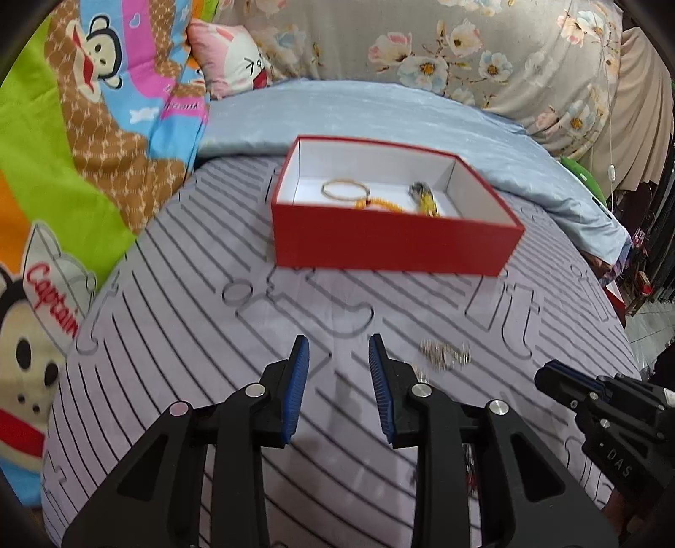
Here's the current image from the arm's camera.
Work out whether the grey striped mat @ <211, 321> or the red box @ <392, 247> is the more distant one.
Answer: the red box
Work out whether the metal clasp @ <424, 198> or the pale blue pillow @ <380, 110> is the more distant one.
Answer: the pale blue pillow
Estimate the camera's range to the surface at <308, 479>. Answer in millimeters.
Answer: approx. 116 mm
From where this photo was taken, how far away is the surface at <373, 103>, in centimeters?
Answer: approx. 65.9 cm
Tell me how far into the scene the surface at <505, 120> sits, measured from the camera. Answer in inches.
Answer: approx. 34.6 in
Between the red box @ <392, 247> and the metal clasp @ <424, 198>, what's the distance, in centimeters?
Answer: approx. 12.9 cm
